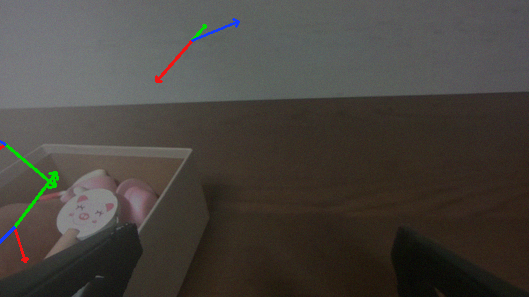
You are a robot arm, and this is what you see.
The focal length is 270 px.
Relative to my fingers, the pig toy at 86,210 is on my left.
